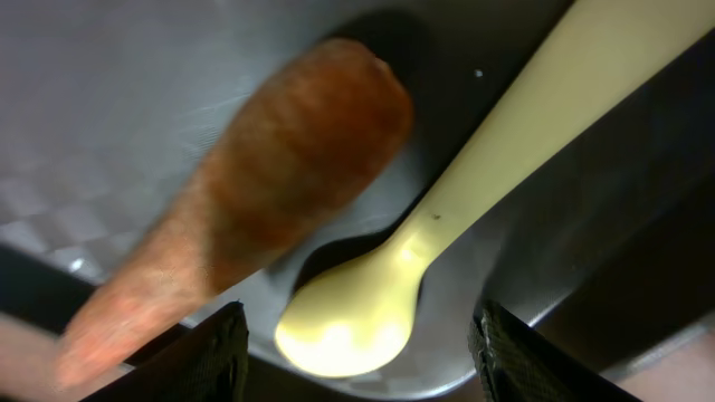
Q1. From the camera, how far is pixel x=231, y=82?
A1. Maybe 8.0 cm.

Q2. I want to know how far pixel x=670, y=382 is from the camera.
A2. Close to 10.6 cm.

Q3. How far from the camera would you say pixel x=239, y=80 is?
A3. About 7.9 cm from the camera.

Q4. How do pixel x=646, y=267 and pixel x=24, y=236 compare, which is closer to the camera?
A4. pixel x=646, y=267

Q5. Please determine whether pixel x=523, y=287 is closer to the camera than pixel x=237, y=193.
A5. No

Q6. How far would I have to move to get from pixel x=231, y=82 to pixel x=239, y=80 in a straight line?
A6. It's about 0.2 cm.

